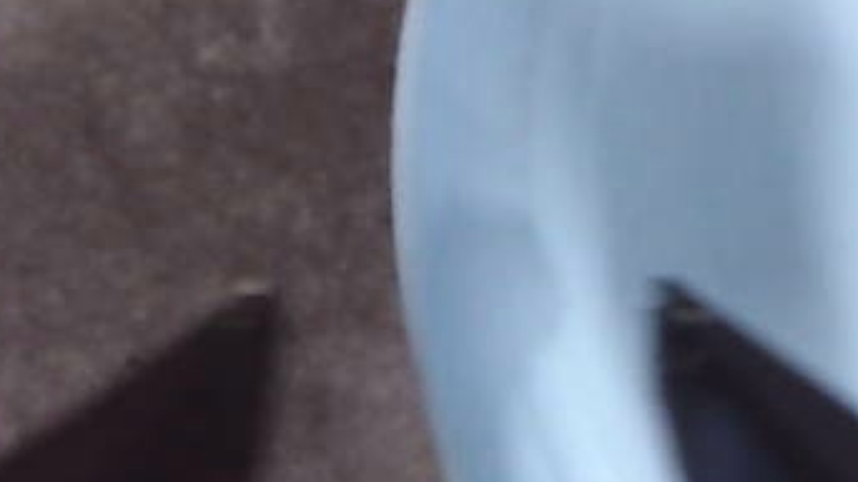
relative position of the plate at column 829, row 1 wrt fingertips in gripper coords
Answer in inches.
2.0 inches right, 1.1 inches up and 1.9 inches forward.
